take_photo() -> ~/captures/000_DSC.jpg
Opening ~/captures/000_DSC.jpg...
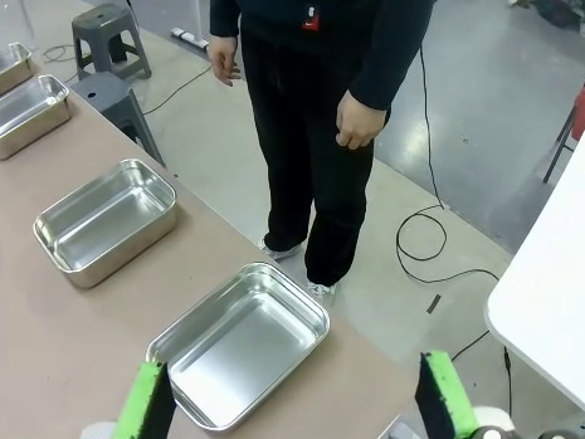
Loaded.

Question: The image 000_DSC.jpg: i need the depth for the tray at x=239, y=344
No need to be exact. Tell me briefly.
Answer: Roughly 518 mm.

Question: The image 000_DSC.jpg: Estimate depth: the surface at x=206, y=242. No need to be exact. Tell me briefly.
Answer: Around 613 mm.

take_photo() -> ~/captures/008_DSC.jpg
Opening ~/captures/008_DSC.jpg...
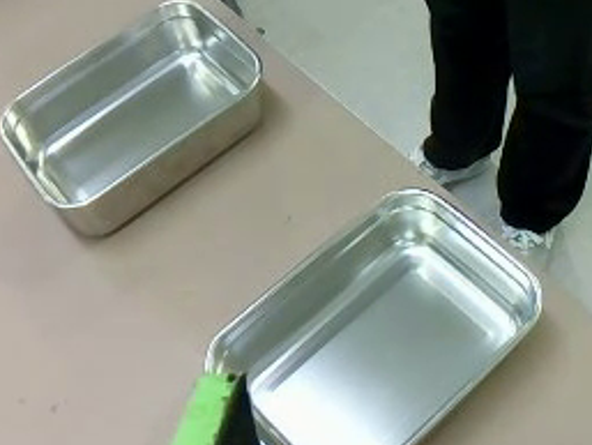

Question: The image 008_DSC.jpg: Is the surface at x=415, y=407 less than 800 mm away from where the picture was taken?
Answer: yes

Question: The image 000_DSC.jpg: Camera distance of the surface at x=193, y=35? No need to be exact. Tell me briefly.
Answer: Around 2644 mm.

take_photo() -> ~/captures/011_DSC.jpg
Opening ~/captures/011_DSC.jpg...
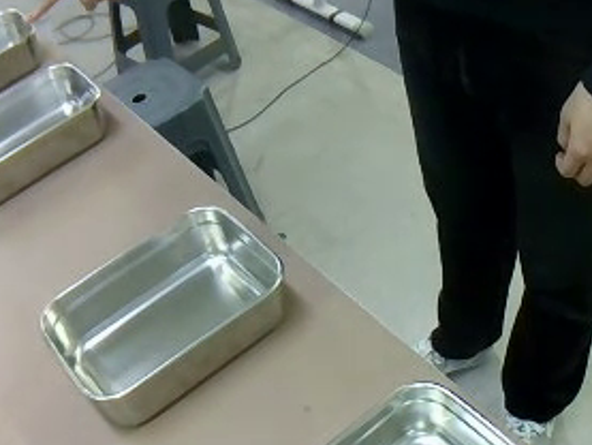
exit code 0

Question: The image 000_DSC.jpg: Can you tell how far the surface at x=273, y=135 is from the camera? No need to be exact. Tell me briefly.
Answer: Roughly 1180 mm from the viewpoint.

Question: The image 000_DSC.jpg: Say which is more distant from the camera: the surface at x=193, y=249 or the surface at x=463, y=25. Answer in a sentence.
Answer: The surface at x=463, y=25 is further away.

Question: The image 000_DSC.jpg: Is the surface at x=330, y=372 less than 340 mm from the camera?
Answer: no

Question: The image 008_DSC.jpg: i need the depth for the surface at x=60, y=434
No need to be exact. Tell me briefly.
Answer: Estimated at 532 mm.

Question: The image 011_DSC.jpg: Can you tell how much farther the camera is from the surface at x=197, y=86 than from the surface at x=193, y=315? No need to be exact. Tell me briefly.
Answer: by 1080 mm

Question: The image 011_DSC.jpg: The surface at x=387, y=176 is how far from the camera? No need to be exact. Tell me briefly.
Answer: Depth: 2110 mm.

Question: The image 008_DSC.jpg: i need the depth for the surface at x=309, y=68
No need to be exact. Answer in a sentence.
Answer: I'd estimate 1872 mm.

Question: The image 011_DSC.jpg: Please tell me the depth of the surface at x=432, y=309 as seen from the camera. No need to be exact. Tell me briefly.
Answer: Depth: 1754 mm.

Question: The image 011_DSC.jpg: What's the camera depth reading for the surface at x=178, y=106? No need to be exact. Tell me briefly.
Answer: 1699 mm or so.

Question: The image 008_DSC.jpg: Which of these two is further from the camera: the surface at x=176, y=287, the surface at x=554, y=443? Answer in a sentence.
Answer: The surface at x=176, y=287 is more distant.

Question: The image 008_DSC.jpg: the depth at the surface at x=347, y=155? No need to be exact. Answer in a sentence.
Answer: It's 616 mm away.

